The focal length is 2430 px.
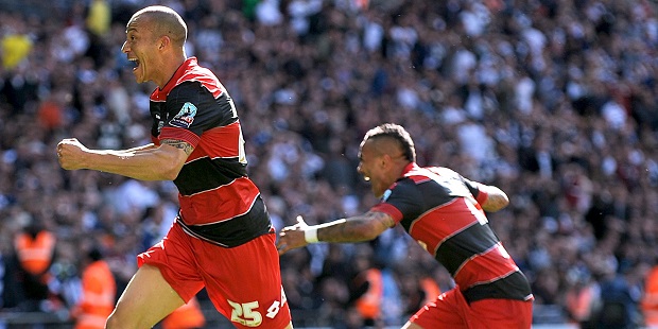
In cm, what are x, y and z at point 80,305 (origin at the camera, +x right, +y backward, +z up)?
(-281, -2750, -159)

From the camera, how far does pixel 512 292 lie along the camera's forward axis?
16219 mm

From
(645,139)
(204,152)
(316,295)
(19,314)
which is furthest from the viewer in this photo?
(645,139)

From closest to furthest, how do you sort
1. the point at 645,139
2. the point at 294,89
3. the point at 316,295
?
the point at 316,295 < the point at 294,89 < the point at 645,139

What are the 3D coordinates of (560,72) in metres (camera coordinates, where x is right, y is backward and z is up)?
(4.86, -50.97, 1.92)

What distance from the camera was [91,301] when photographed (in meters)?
27.2

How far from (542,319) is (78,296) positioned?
1003 centimetres

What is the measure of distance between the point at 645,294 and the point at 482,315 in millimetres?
23605

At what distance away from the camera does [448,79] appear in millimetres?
46125

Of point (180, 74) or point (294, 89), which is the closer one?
point (180, 74)

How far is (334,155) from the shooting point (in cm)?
3894

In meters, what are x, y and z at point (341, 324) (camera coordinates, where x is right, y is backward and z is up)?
(0.15, -30.72, -2.02)

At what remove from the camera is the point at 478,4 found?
50.6 metres

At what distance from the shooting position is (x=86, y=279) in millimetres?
27141

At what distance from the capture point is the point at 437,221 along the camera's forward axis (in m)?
16.2

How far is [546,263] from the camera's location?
40.5 m

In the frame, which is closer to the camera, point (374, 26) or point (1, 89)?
point (1, 89)

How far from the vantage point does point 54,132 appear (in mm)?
33406

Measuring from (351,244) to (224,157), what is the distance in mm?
19942

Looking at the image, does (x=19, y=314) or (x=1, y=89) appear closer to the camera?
(x=19, y=314)

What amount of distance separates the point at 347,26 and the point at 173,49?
2943cm

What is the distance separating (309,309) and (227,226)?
55.0 feet

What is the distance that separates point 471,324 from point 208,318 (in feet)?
48.5
